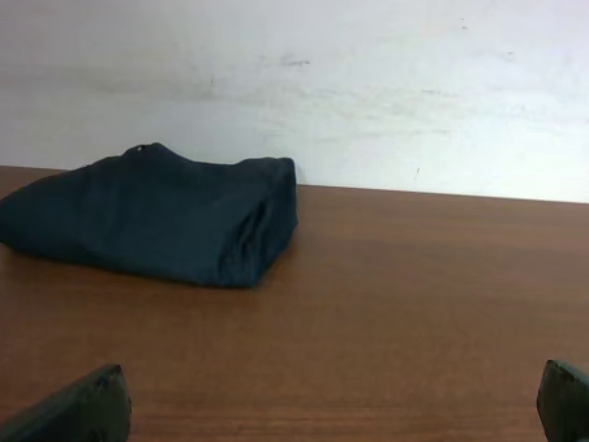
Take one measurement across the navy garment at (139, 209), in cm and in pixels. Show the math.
Physical size: about 28.3 cm
Edges: (9, 195), (293, 226)
Size in pixels = sqrt((293 - 9)^2 + (226 - 195)^2) = 286 px
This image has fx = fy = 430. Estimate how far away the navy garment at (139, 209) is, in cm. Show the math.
Depth = focal length * physical size / size in pixels = 430 * 28.3 / 286 = 42.5 cm
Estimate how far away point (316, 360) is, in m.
0.33
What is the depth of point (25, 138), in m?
0.60
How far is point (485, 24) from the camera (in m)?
0.53
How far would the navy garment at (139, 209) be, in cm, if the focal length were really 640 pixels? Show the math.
Depth = focal length * physical size / size in pixels = 640 * 28.3 / 286 = 63.3 cm
